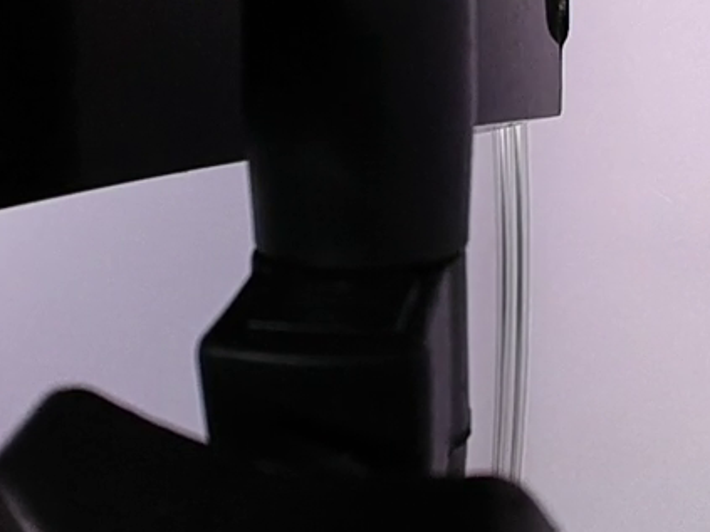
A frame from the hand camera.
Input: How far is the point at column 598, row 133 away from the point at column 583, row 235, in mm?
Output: 117 millimetres
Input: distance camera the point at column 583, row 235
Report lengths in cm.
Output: 61.2 centimetres
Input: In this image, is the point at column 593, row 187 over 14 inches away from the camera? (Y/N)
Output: Y
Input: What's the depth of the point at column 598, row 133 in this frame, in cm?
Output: 57.0 centimetres
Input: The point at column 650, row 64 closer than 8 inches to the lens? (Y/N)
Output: N
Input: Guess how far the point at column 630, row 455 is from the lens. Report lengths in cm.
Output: 56.7 centimetres
